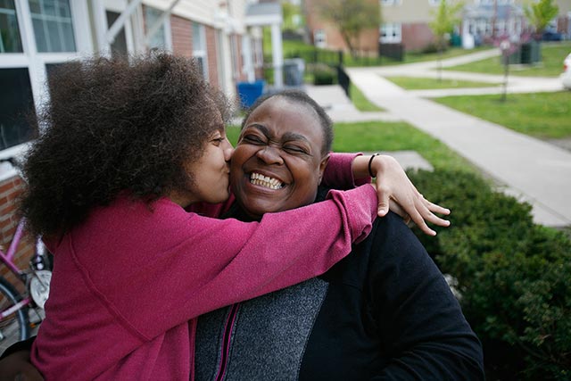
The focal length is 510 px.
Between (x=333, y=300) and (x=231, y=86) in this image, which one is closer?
(x=333, y=300)

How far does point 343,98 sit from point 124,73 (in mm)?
17106

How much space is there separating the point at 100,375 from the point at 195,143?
0.71 metres

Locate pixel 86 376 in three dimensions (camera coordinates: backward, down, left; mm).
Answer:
(-1404, 512, 550)

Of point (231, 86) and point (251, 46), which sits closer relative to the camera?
point (231, 86)

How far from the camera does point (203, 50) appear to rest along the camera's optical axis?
1394 centimetres

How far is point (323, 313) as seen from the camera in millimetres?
1568

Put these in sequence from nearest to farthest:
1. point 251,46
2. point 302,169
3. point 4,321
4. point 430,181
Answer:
1. point 302,169
2. point 4,321
3. point 430,181
4. point 251,46

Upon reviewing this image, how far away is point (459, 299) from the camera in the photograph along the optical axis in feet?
11.9

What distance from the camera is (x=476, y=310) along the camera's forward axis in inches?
119

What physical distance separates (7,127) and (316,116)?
3.52 m

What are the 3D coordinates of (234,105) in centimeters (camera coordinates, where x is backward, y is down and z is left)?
(-213, -35, 21)

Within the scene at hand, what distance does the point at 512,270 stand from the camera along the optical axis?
2.86m

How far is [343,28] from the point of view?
45750mm

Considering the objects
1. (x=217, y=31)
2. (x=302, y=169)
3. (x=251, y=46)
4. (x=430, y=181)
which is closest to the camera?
(x=302, y=169)

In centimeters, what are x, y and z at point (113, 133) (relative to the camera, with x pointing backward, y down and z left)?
(-143, -16, 48)

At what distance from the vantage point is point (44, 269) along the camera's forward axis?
12.6 feet

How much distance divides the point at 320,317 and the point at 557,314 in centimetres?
145

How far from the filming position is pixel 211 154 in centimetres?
160

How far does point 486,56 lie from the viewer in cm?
3972

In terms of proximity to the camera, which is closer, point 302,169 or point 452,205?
point 302,169

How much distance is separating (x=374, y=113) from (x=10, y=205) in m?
12.1

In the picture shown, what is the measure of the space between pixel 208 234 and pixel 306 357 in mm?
475
